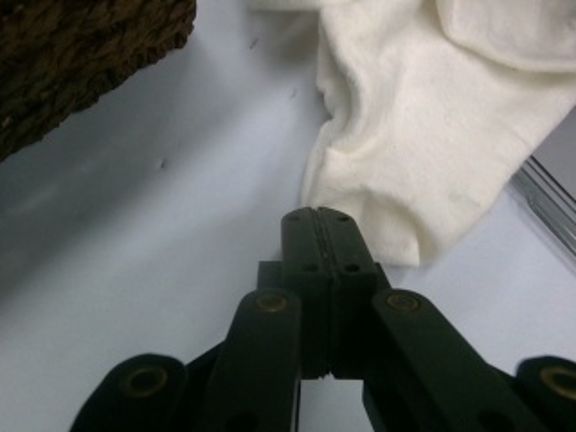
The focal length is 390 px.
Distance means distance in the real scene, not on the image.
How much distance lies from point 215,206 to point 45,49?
0.181ft

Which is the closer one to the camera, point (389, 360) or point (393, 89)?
point (389, 360)

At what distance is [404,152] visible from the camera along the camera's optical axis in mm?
105

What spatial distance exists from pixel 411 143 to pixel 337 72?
2.8 cm

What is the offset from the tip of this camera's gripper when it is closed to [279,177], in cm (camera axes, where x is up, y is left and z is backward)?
(1.9, 0.9, -0.8)

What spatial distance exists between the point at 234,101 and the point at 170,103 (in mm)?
20

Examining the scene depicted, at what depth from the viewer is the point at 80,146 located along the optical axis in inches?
4.19

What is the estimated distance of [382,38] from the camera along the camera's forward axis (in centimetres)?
11.1

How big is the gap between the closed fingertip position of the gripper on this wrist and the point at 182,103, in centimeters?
5.8

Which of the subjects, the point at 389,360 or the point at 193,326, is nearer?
the point at 389,360

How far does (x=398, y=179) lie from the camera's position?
10.0 cm

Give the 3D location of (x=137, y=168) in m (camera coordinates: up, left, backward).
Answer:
(0.014, 0.043, -0.110)

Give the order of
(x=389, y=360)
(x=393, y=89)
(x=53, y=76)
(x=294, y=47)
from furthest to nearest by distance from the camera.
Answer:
(x=294, y=47)
(x=393, y=89)
(x=53, y=76)
(x=389, y=360)

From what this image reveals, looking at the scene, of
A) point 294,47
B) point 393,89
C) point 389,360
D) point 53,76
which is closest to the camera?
point 389,360

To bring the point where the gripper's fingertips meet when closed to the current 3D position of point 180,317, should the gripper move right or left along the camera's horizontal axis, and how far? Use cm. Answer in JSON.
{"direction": "left", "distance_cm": 3.5}

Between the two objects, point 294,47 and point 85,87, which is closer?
point 85,87

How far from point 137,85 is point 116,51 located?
1.9cm

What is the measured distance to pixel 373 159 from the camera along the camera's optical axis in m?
0.10

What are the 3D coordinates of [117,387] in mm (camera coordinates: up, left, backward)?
(-24, 23, -53)

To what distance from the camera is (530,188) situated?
14.7cm

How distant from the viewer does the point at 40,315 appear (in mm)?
94

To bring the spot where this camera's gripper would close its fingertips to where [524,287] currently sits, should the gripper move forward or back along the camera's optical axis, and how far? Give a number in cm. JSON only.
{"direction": "forward", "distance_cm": 2.4}

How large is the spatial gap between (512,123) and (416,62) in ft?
0.11

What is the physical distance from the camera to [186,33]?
0.384 feet

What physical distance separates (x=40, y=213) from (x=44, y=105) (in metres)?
0.03

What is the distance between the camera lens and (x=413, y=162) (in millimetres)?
104

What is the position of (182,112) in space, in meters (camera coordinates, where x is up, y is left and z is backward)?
(0.032, 0.032, -0.118)
